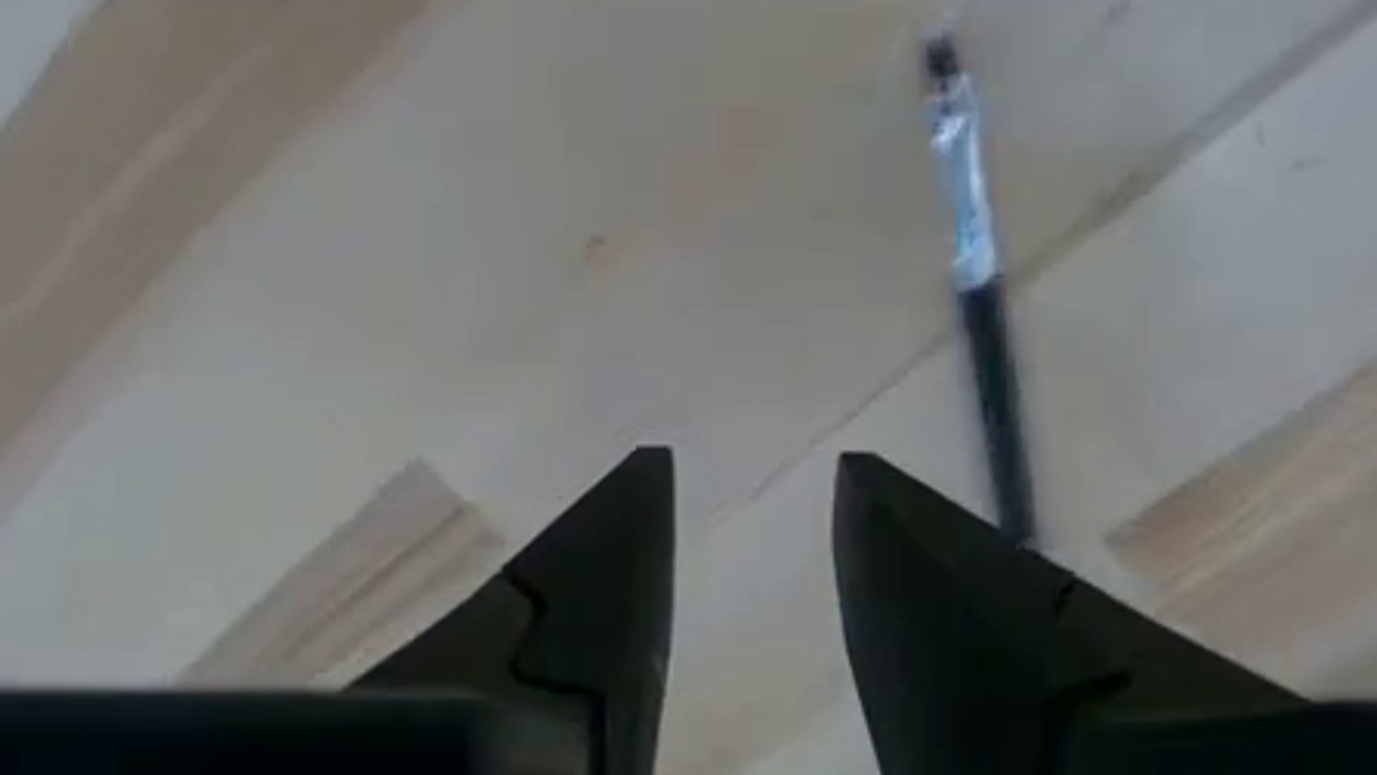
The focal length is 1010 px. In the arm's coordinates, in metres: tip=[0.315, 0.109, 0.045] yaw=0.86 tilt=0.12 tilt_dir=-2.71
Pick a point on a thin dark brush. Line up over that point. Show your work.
Thin dark brush: at (980, 331)
Where the gripper would land: (765, 326)
Error right in the image ≈ 0.035 m
Error up in the image ≈ 0.001 m
Image right, in the arm's axes = (cos(yaw), sin(yaw)) = (cos(0.86), sin(0.86)) = (0.652, 0.758)
Image up, in the arm's axes = (-sin(yaw), cos(yaw)) = (-0.758, 0.652)
Move = error right · image right + error up · image up = 0.035 · (0.652, 0.758) + 0.001 · (-0.758, 0.652) = (0.022, 0.027) m
Target = tip + move = (0.315, 0.109) + (0.022, 0.027) = (0.337, 0.136) m
Length of the move = √(0.022² + 0.027²) = 0.035 m
Lined up already (within 0.02 m)? 0.035 ≥ 0.02, so no
